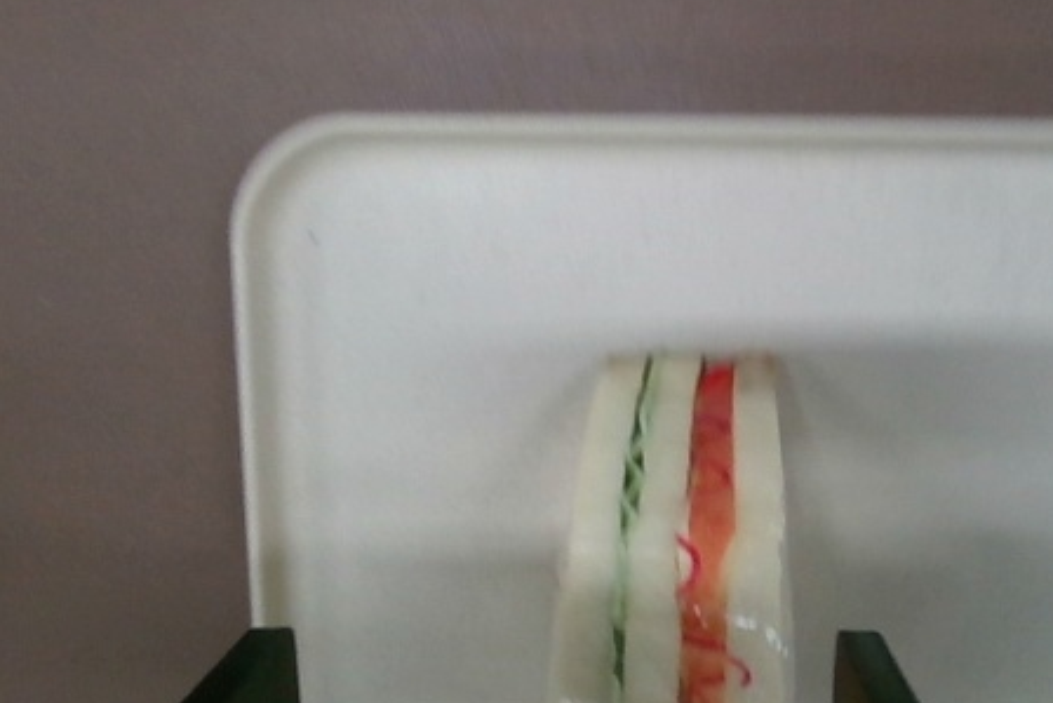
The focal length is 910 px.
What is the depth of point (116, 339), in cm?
26.3
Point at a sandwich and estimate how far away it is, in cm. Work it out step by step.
Location: (671, 621)
Edge pixels: (555, 622), (789, 641)
Span in pixels = √((789 - 555)² + (641 - 622)²) = 235 px
Physical span ≈ 4.8 cm
Depth = focal length · physical span / span in pixels = 910 · 4.8 / 235 = 18.6 cm
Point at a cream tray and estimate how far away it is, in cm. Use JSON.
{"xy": [412, 363], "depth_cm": 25.6}
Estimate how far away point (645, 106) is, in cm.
24.6
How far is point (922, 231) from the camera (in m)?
0.244
